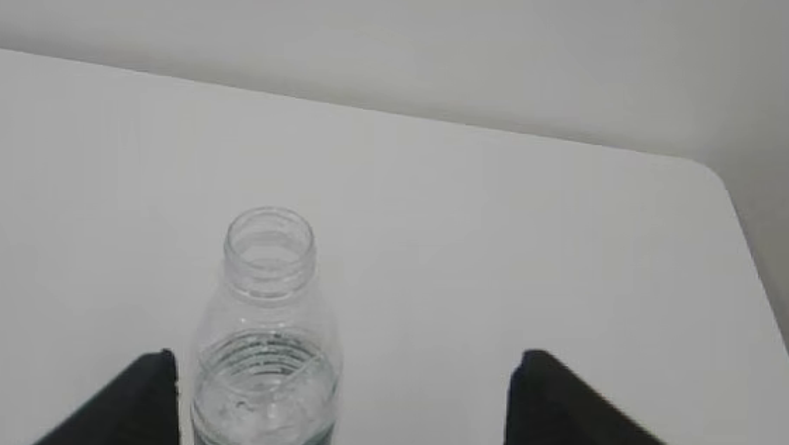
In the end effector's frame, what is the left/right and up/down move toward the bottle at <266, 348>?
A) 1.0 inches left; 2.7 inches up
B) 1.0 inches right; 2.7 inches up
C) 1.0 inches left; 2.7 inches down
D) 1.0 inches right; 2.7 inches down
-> C
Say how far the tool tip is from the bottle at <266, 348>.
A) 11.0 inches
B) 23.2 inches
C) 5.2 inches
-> C
